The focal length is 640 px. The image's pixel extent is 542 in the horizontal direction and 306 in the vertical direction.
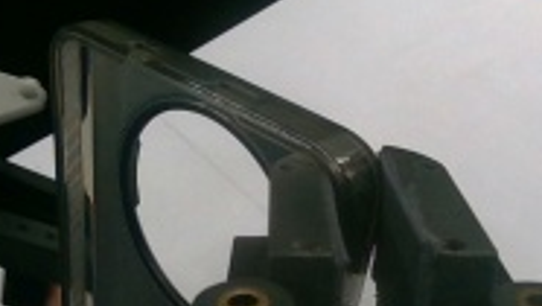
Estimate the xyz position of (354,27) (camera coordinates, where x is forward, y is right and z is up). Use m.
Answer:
(0.501, 0.066, 0.099)

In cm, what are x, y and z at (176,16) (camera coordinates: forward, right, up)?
(107.0, -15.7, 22.8)

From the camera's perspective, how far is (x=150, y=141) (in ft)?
1.532

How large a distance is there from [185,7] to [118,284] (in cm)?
96.8

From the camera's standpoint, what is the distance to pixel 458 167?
14.17 inches

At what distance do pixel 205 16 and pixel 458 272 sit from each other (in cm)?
107.4

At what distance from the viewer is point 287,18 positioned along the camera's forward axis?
21.28 inches

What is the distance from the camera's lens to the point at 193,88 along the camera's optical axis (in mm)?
104

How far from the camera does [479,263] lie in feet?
0.236

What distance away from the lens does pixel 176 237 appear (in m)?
0.386

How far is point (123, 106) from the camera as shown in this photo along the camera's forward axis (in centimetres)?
12.2

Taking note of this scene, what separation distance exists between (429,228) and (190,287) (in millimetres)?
290

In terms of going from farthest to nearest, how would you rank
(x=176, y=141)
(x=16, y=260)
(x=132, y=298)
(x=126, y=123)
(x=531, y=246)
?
(x=176, y=141) > (x=531, y=246) > (x=16, y=260) > (x=132, y=298) > (x=126, y=123)

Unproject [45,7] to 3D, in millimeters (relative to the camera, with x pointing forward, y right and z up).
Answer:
(916, -320, 207)

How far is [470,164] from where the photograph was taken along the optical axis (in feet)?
1.178

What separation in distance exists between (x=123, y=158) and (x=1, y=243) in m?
0.114

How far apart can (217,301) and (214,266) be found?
29.8 cm

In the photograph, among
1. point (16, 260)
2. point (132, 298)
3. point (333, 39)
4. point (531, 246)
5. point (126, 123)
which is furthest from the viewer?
point (333, 39)

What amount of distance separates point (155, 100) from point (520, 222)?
0.257 metres

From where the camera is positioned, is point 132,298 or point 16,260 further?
point 16,260

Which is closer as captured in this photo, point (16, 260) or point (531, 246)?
point (16, 260)

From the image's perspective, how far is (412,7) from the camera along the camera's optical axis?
19.68 inches
